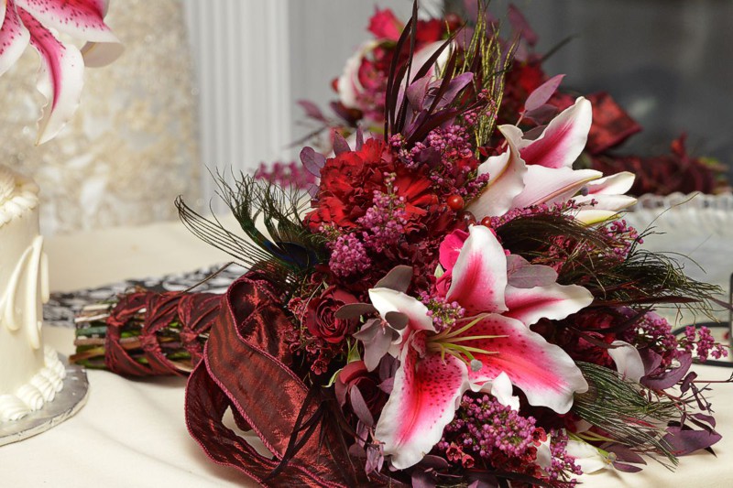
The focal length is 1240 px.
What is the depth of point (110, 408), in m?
1.075
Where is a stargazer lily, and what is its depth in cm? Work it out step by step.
Position in the image: (474, 341)
Edge pixels: (378, 439), (549, 268)
Apparent span = sqrt((549 - 378)**2 + (439 - 268)**2) = 242 px
Physical span ~ 16.9 cm
Distance from the camera = focal length * physical span / apparent span = 1240 * 16.9 / 242 = 86.6 cm
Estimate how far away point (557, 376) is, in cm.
86.7
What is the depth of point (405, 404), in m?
0.853
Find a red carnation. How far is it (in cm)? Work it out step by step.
Position in the image: (348, 186)
Edge pixels: (316, 230), (381, 141)
Apparent span = sqrt((381 - 316)**2 + (230 - 141)**2) = 110 px
Physical span ~ 8.0 cm
Distance from the camera = focal length * physical span / apparent span = 1240 * 8.0 / 110 = 90.2 cm
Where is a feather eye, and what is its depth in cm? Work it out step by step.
Position in the image: (255, 214)
Edge pixels: (180, 198), (324, 258)
Apparent span = sqrt((324 - 180)**2 + (258 - 198)**2) = 156 px
Physical span ~ 12.0 cm
Distance from the camera = focal length * physical span / apparent span = 1240 * 12.0 / 156 = 95.4 cm
